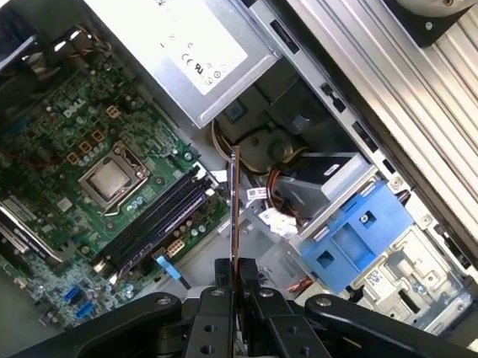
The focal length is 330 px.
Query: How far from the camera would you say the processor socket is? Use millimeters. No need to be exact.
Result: 370
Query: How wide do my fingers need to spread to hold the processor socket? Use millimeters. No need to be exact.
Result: 66
